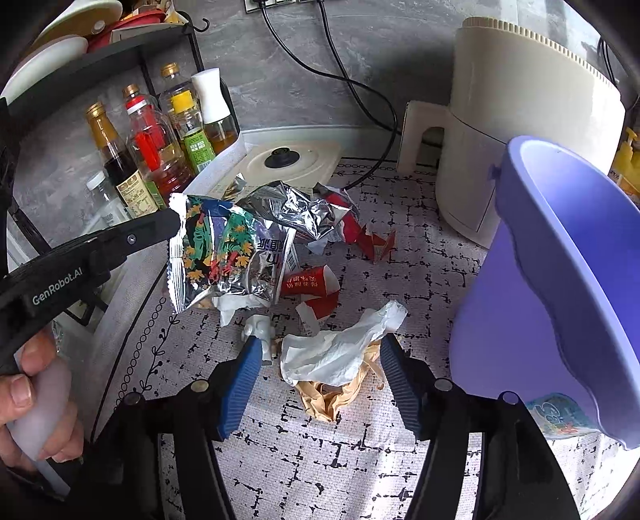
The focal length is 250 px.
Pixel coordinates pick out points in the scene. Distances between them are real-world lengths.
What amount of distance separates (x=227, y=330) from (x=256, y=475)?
139mm

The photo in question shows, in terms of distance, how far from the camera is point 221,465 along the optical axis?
14.5 centimetres

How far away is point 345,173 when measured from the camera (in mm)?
367

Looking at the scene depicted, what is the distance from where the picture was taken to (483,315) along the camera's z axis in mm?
119

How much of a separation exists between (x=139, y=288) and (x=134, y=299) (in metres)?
0.016

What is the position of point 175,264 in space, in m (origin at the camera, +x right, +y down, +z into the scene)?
(-0.095, -0.007, 0.141)

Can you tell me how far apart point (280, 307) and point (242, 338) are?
0.160 feet

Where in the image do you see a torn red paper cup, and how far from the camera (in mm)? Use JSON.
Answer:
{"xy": [312, 284], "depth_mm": 219}

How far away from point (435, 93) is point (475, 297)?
346 mm

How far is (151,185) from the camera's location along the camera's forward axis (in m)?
0.309

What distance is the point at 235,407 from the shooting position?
7.9 cm

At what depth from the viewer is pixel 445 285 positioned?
228 millimetres

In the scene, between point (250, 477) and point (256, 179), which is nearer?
point (250, 477)

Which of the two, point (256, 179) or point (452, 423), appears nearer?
point (452, 423)

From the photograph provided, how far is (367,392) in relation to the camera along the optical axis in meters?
0.178

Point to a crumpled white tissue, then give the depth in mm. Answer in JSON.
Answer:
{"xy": [340, 352], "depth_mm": 145}

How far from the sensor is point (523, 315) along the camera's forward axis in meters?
0.076

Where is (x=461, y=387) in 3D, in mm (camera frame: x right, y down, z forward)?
(106, 85, 148)

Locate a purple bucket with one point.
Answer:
(560,280)
